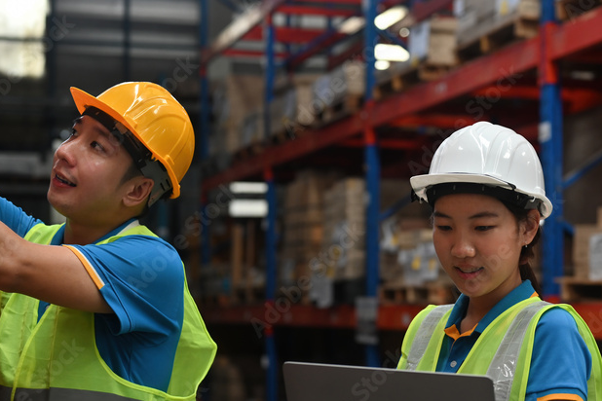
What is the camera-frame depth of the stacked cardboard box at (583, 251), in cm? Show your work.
Edge pixels: (587, 224), (581, 278)
Actual span parallel to the image plane ≈ 35.9 cm
Apparent span = √((587 - 581)² + (278 - 224)²) = 54 px
Focal length ≈ 940 px
Depth = focal length · actual span / apparent span = 940 · 35.9 / 54 = 624.9 cm
